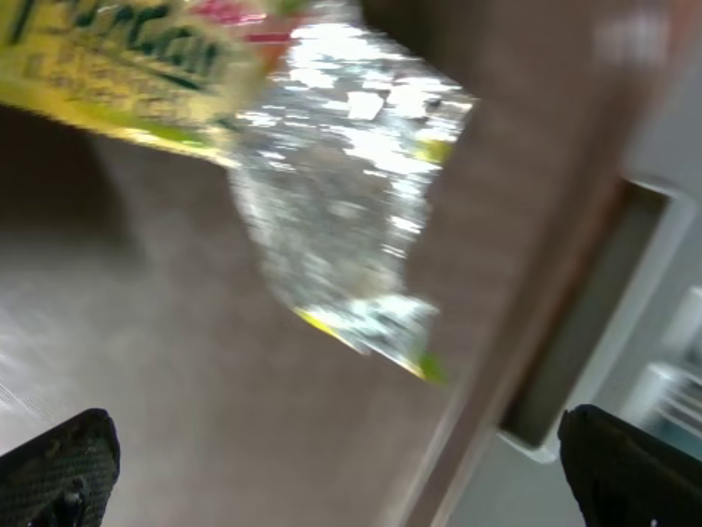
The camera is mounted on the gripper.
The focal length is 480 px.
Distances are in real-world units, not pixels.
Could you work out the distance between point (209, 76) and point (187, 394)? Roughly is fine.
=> approx 10 centimetres
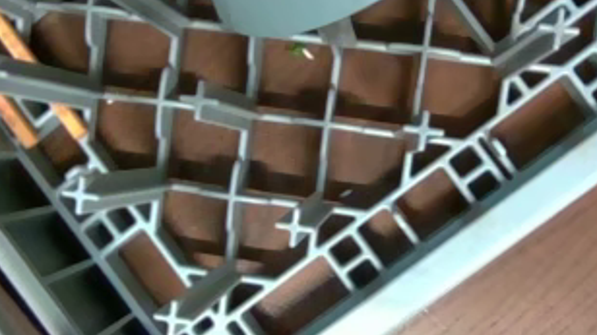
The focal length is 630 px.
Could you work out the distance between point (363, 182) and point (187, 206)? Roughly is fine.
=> approx 9 centimetres
